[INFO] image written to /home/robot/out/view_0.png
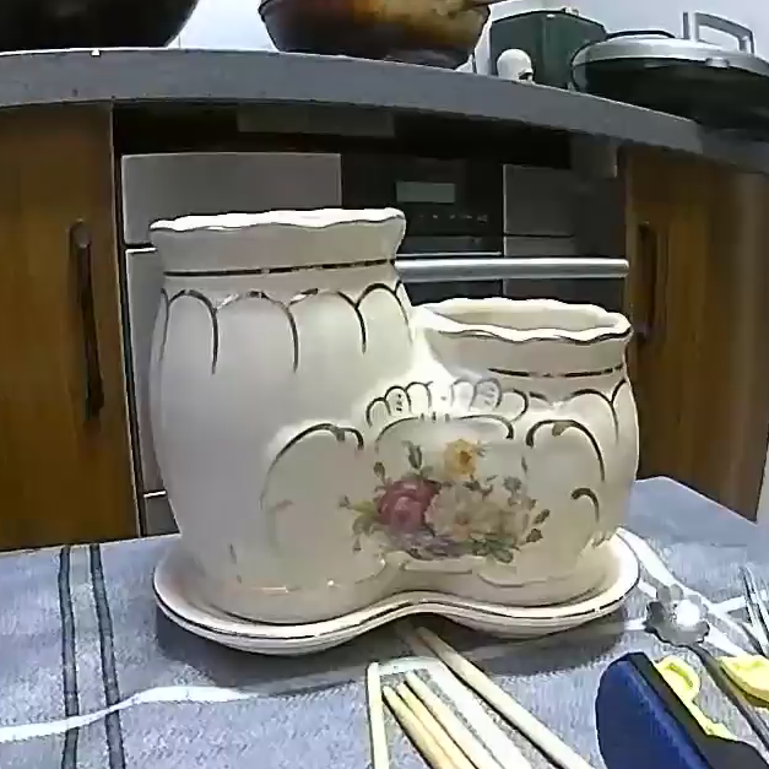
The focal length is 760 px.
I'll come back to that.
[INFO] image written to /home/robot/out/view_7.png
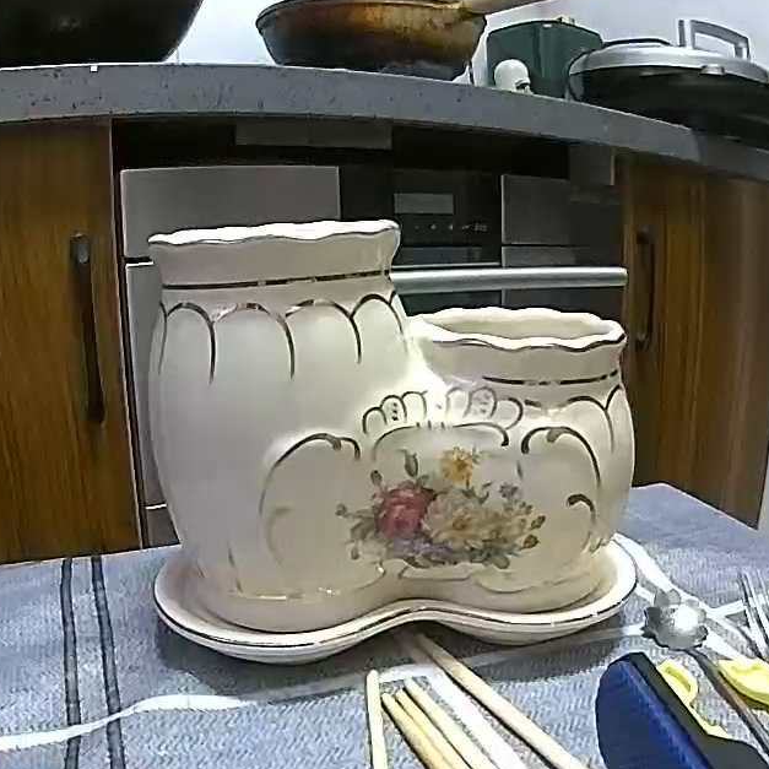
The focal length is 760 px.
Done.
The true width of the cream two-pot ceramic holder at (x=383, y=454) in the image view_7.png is 164 millimeters.
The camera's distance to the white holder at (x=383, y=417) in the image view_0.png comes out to 228 millimeters.
